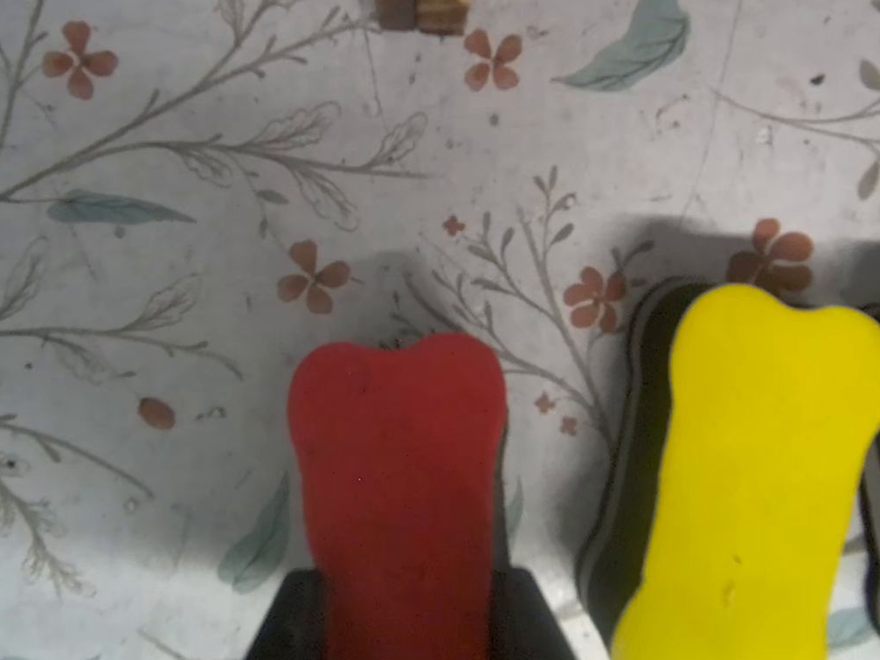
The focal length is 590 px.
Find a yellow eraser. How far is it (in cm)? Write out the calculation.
Location: (782, 378)
Opposite edges: (658, 485), (847, 528)
Apparent span = √((847 − 658)² + (528 − 485)²) = 194 px
True span ≈ 3.3 cm
Distance = focal length × true span / apparent span = 590 × 3.3 / 194 = 10.0 cm
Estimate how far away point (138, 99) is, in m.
0.12
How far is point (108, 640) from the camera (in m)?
0.12
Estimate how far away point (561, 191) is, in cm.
11.8
